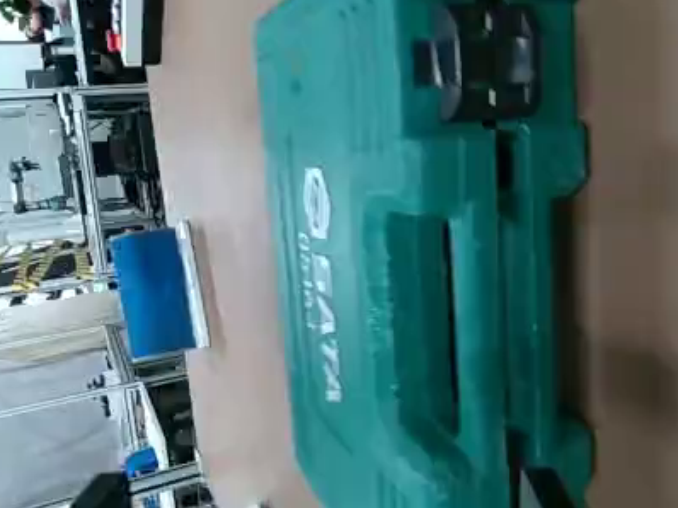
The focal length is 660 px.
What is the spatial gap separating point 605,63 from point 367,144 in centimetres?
10.6

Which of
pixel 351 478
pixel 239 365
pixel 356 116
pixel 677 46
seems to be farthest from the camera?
pixel 239 365

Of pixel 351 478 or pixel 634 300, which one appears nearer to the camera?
pixel 634 300

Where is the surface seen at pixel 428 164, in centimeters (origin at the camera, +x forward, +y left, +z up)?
(25.8, -3.5, 3.5)

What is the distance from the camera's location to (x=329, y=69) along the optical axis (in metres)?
0.322

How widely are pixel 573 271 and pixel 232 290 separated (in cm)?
72.8

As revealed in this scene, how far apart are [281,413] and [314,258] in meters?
0.486

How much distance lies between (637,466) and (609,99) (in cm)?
16.1

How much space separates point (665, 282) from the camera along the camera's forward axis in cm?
25.7

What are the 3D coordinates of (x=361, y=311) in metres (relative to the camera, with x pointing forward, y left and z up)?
(0.327, -0.012, -0.028)

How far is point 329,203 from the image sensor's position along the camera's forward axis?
13.79 inches

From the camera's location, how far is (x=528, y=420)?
0.289 m

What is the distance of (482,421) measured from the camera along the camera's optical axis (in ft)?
0.918

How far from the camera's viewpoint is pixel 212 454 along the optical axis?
1386mm

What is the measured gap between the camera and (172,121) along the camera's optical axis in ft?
4.040

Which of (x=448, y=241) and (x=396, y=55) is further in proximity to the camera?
(x=448, y=241)

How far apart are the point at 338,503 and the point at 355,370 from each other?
11.2cm

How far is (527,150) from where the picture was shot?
0.876ft

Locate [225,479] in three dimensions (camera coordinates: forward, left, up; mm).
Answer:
(1277, 215, -432)

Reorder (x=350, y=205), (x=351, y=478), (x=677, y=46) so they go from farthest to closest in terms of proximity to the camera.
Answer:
(x=351, y=478)
(x=350, y=205)
(x=677, y=46)

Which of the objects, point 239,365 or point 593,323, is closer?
point 593,323

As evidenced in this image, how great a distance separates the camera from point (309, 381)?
442 mm
